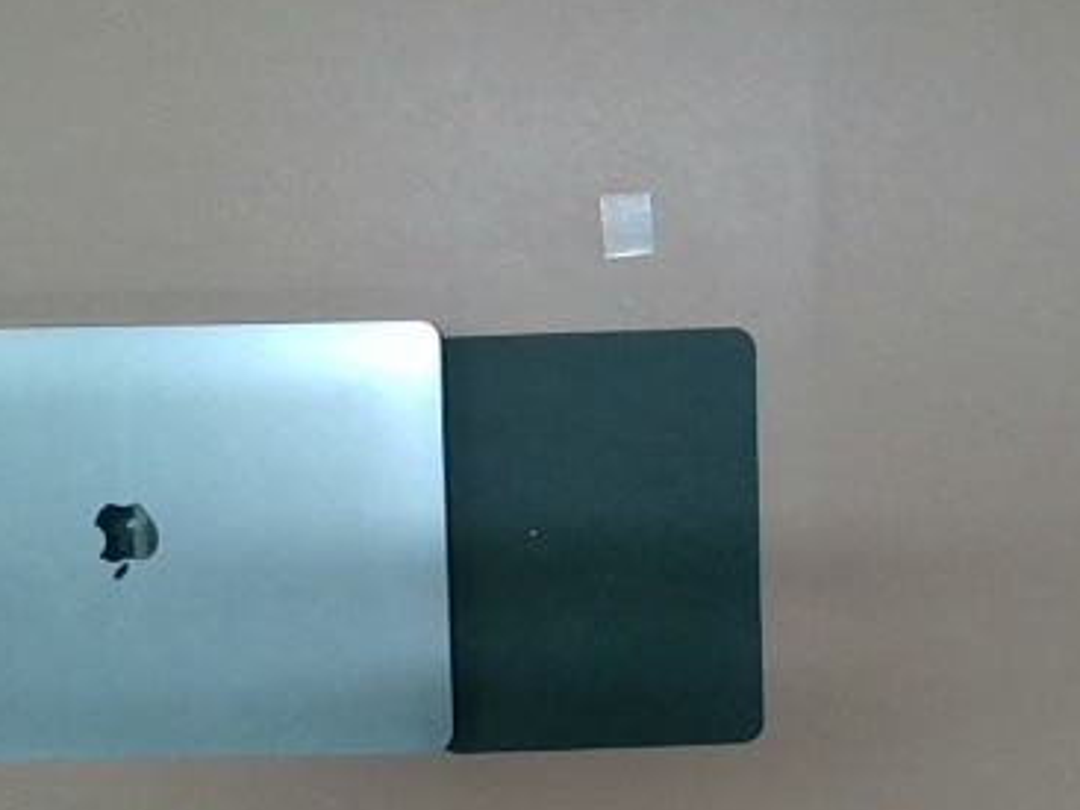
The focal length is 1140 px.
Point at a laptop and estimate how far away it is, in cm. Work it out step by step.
Pixel: (107, 540)
Opposite edges: (126, 329), (133, 753)
Size in pixels = sqrt((133 - 126)^2 + (753 - 329)^2) = 424 px
True size: about 20.6 cm
Depth = focal length * true size / size in pixels = 1140 * 20.6 / 424 = 55.4 cm
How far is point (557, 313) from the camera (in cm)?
55.2
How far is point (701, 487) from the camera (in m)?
0.557
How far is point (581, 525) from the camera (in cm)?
55.8
